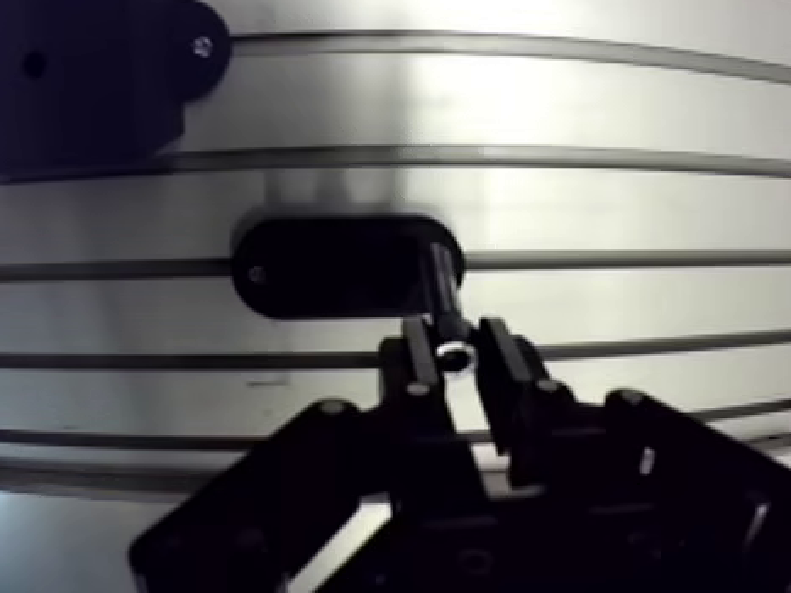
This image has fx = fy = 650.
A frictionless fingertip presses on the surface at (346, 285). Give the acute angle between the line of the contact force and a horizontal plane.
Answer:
80°
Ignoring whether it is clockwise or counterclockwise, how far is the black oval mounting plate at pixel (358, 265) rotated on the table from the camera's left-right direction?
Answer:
1°
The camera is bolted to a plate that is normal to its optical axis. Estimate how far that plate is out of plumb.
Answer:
66°
